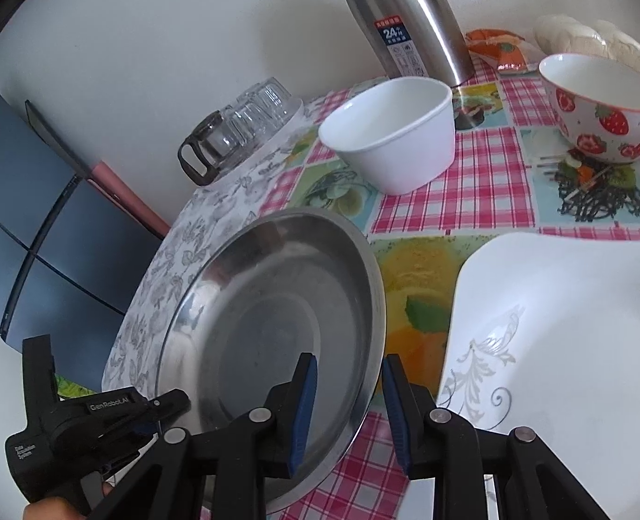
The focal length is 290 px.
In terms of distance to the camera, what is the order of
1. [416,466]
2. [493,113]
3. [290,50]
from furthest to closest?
[290,50] → [493,113] → [416,466]

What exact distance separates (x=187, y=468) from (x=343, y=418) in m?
0.101

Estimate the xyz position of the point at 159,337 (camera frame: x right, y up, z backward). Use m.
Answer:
(-0.217, -0.098, -0.331)

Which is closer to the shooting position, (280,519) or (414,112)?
(280,519)

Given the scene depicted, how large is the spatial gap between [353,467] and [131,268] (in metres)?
1.384

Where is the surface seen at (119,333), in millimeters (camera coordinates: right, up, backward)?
(-407, -134, -459)

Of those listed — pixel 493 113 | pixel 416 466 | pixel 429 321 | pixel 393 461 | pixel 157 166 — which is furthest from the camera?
pixel 157 166

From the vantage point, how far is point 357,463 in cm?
12.5

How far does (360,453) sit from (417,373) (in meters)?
0.056

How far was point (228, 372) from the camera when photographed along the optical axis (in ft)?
0.718

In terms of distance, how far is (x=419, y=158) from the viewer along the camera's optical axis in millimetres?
191

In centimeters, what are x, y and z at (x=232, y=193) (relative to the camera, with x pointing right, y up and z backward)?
(-14.6, 11.1, -44.9)

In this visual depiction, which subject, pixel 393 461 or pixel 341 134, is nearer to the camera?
pixel 393 461

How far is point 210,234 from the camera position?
40.4cm

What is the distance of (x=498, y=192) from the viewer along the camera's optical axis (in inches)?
6.85

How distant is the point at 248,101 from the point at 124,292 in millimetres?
1119

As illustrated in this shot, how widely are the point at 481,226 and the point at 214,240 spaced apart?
33.3 centimetres

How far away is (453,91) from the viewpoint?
0.289 meters

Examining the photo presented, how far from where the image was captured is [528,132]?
18.5 centimetres

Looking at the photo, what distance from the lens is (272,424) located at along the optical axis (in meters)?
0.072

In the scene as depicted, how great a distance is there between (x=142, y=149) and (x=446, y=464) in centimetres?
124.1

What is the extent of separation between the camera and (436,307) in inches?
6.12
